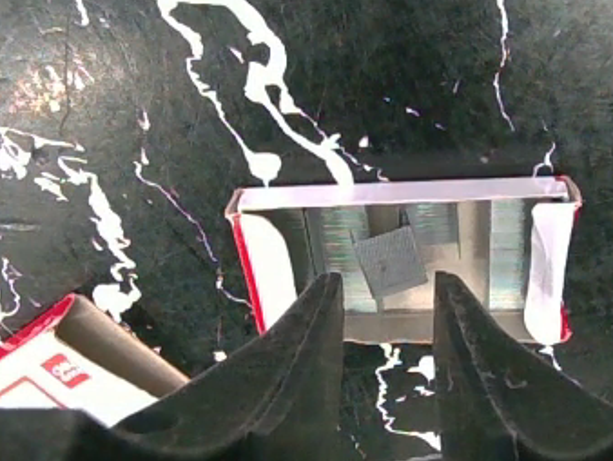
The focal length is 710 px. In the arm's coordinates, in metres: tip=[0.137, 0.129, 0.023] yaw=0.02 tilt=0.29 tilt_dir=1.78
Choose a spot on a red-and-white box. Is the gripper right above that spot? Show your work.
Red-and-white box: pixel (73, 360)
Where the gripper would land: (389, 273)
Gap right in the picture ~ -0.074 m
Gap up in the picture ~ -0.025 m
Picture right, in the arm's axes = (cos(yaw), sin(yaw)) = (cos(0.02), sin(0.02)) = (1.000, 0.020)
Picture up, in the arm's axes = (-sin(yaw), cos(yaw)) = (-0.020, 1.000)
Move = gap right * picture right + gap up * picture up = -0.074 * (1.000, 0.020) + (-0.025) * (-0.020, 1.000) = (-0.073, -0.026) m
Target = tip + move = (0.137, 0.129) + (-0.073, -0.026) = (0.064, 0.103) m
Length of the move = sqrt((-0.073)**2 + (-0.026)**2) = 0.077 m
Lined up (within 0.02 m)? 0.077 >= 0.02, so no
